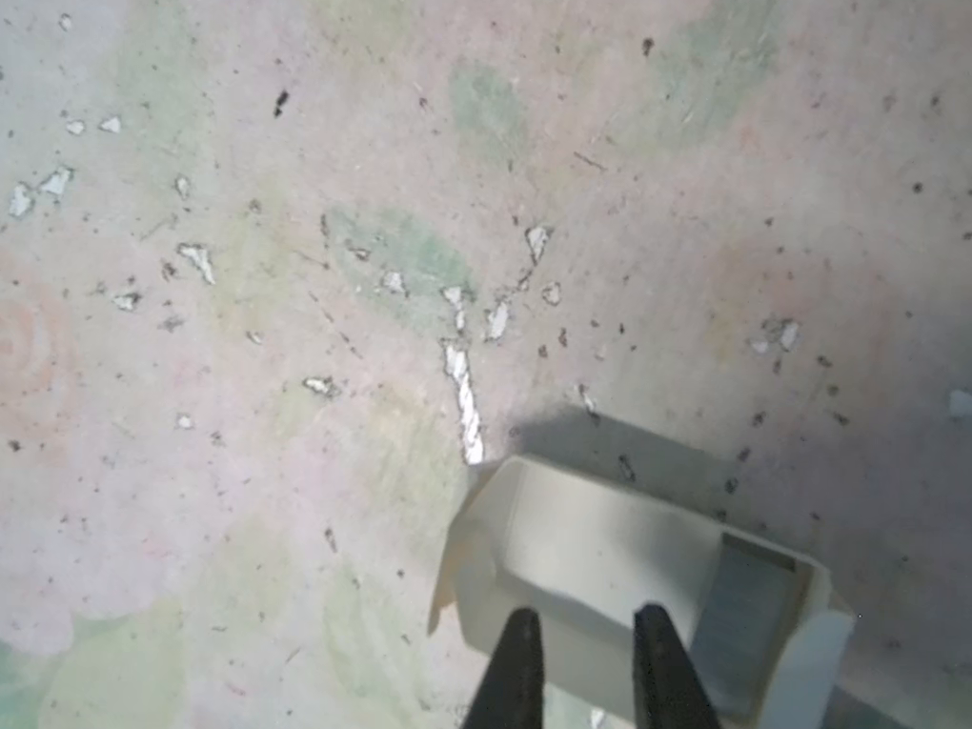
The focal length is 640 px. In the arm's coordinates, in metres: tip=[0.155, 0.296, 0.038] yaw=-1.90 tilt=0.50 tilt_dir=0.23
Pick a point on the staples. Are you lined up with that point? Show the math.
Staples: at (747, 606)
Where the gripper would land: (609, 561)
Offset right in the picture: about 0.025 m
Offset up in the picture: about -0.004 m
Picture right, in the arm's axes = (cos(yaw), sin(yaw)) = (cos(-1.90), sin(-1.90)) = (-0.323, -0.946)
Picture up, in the arm's axes = (-sin(yaw), cos(yaw)) = (0.946, -0.323)
Move = offset right * picture right + offset up * picture up = 0.025 * (-0.323, -0.946) + (-0.004) * (0.946, -0.323) = (-0.012, -0.022) m
Goal = tip + move = (0.155, 0.296) + (-0.012, -0.022) = (0.143, 0.274) m
Distance to move = sqrt((-0.012)^2 + (-0.022)^2) = 0.025 m
Lined up (within 0.02 m)? 0.025 >= 0.02, so no
